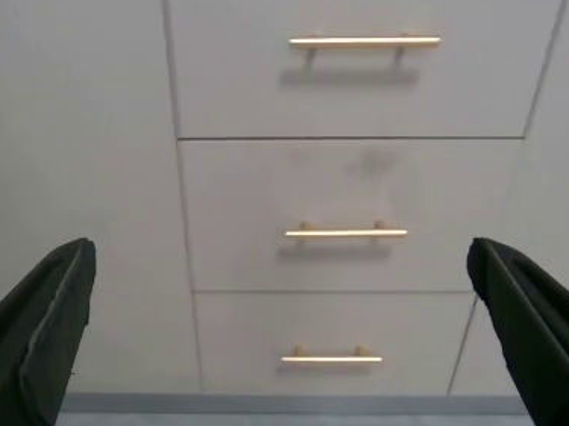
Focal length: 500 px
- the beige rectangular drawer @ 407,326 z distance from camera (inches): 28.8
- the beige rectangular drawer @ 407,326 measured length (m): 0.394
